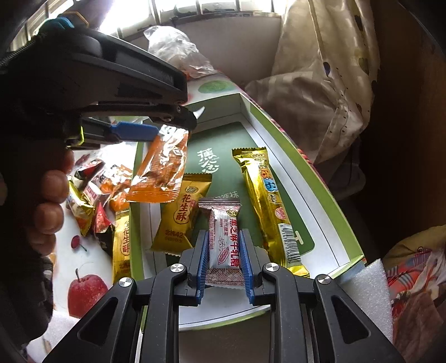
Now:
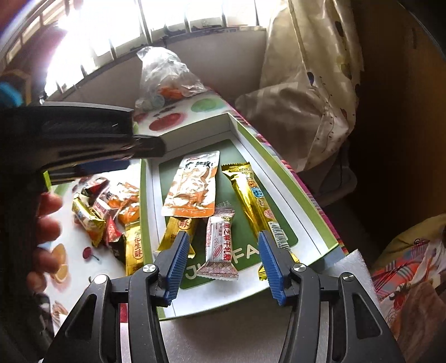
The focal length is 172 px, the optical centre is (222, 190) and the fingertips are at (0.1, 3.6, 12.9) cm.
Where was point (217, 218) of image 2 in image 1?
[221, 212]
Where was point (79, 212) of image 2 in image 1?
[70, 196]
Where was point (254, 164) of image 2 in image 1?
[268, 151]
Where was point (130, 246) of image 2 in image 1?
[118, 239]
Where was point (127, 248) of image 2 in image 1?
[115, 240]
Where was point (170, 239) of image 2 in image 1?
[165, 235]
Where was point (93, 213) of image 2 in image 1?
[83, 198]
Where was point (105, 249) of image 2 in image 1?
[93, 240]
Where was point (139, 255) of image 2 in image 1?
[127, 250]
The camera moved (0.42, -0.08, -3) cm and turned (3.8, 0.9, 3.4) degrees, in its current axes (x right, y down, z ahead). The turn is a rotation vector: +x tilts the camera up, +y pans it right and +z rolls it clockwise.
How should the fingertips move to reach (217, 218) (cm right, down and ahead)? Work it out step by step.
Match in image 1: (221, 212)
Lens distortion: small
Without the rotation = (221, 212) rotated by (-3.8, -0.9, -3.4) degrees = (220, 224)
Disparity in y = 224 - 218 = 6 px, too small to triangulate
Depth by eye ≈ 15.7 cm
Right of the camera = (x - centre x) * depth / focal length = (217 - 222) * 15.7 / 172 = -0.5 cm
Down from the camera = (y - centre y) * depth / focal length = (218 - 190) * 15.7 / 172 = 2.6 cm
Offset = (right, down, depth) - fingertips = (-0.5, 2.6, 15.7) - (0.1, 3.6, 12.9) = (-0.6, -1.0, 2.8) cm
Between the fingers? no
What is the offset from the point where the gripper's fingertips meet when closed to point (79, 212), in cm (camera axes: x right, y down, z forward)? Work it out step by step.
Match in image 1: (70, 196)
Lens distortion: too large to triangulate
Depth by eye ≈ 18.9 cm
Right of the camera ≈ -21.3 cm
Down from the camera ≈ 3.3 cm
Offset = (right, down, depth) - fingertips = (-21.3, 3.3, 18.9) - (0.1, 3.6, 12.9) = (-21.4, -0.3, 6.0) cm
Between the fingers? no
